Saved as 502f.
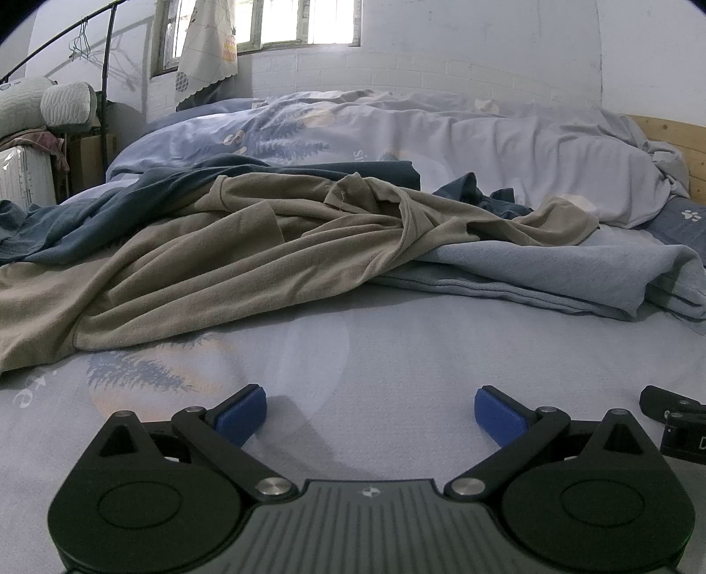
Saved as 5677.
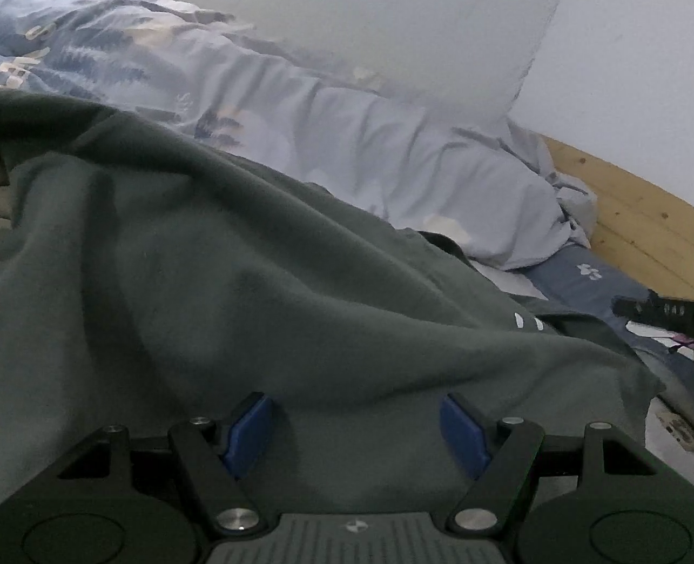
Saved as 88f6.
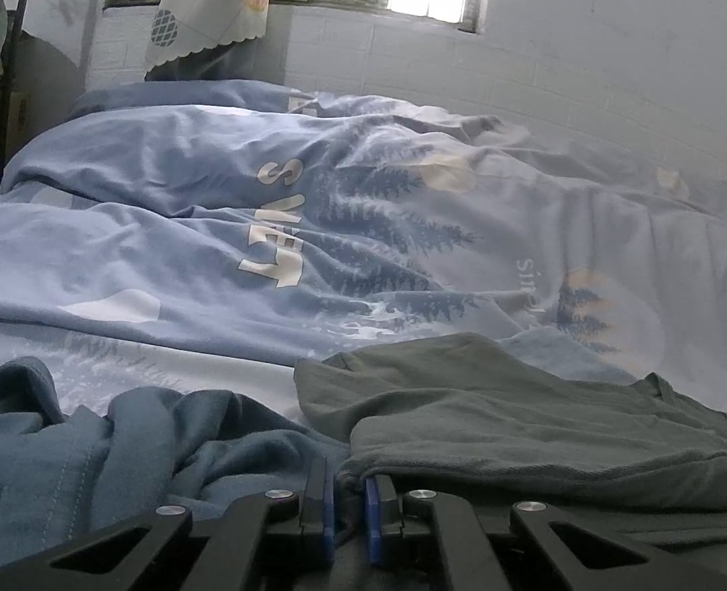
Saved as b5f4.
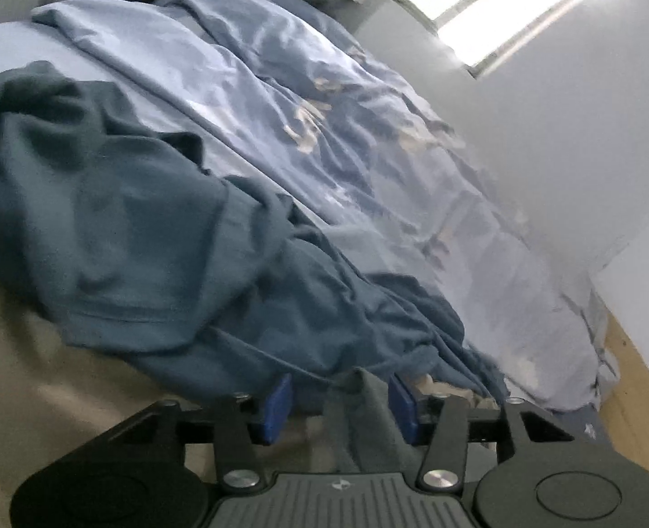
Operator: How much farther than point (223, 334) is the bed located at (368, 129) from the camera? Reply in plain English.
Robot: In this image, the bed located at (368, 129) is behind point (223, 334) by roughly 53.7 cm.
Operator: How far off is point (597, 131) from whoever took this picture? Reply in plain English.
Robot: The camera sees point (597, 131) at a depth of 99.4 cm.
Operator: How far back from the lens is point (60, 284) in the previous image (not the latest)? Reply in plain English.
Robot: Along the camera's viewing axis, point (60, 284) in the previous image (not the latest) is 44.6 cm out.
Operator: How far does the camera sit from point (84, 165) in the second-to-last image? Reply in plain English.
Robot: Relative to the camera, point (84, 165) in the second-to-last image sits at a depth of 67.6 cm.
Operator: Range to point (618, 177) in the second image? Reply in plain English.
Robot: From where the picture was taken, point (618, 177) in the second image is about 98.2 cm away.
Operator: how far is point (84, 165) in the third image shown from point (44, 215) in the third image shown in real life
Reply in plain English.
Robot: Point (84, 165) in the third image shown lies at a distance from point (44, 215) in the third image shown of about 17.1 cm.
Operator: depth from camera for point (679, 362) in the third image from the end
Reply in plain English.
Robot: The distance between the lens and point (679, 362) in the third image from the end is 48.5 cm.
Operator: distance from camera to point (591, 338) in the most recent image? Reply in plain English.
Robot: Point (591, 338) in the most recent image is at a depth of 101.9 cm.
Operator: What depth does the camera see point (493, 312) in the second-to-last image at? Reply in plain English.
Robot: The distance between the camera and point (493, 312) in the second-to-last image comes out to 49.7 cm.
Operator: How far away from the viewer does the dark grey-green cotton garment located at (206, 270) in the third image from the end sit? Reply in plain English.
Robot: Looking through the camera, the dark grey-green cotton garment located at (206, 270) in the third image from the end is about 15.5 cm away.
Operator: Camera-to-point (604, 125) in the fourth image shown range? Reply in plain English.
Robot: The z-distance from the camera to point (604, 125) in the fourth image shown is 97.0 cm.
